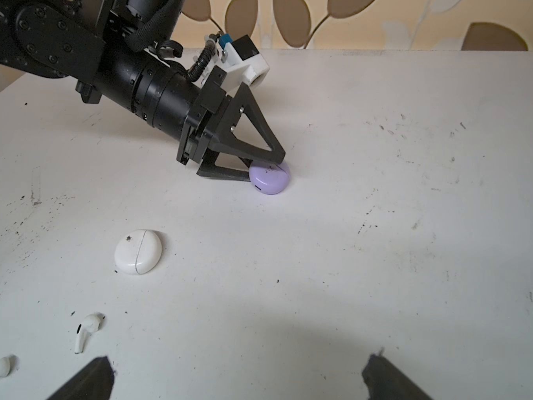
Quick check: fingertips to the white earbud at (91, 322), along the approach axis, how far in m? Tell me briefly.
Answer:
Around 0.124 m to go.
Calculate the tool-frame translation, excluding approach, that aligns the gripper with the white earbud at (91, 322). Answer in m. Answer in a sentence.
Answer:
Go 0.137 m to the left and 0.106 m down.
